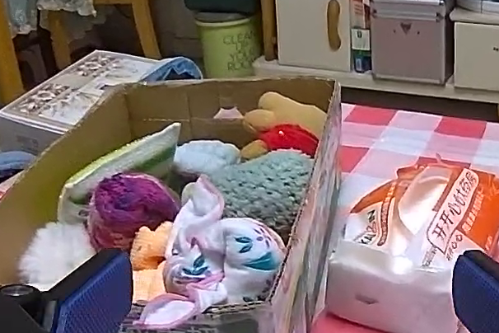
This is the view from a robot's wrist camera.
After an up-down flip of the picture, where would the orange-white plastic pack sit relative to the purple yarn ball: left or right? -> right
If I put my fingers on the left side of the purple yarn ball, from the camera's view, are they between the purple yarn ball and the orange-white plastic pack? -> no
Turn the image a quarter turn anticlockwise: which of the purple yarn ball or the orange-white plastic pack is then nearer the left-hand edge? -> the purple yarn ball
